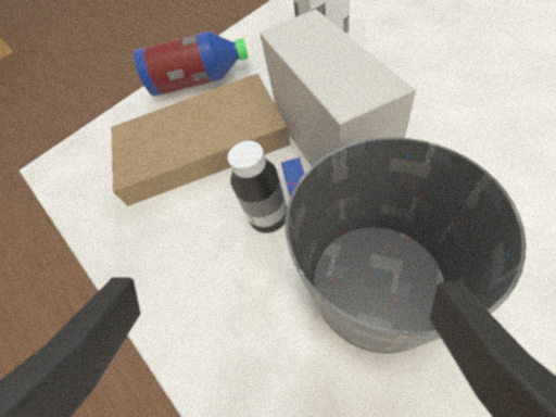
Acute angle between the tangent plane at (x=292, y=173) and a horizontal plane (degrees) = 0
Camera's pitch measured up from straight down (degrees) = 34
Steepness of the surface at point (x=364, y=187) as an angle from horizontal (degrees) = 86
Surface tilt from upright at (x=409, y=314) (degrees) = 90
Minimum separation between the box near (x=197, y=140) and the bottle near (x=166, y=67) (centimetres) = 4.3
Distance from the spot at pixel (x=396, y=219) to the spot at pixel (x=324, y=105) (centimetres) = 12.4
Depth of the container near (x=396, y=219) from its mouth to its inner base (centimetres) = 11.3
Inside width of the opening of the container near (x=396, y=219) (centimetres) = 12.8
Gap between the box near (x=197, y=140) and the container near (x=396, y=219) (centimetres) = 14.2
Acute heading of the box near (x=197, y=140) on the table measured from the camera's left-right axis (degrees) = 19
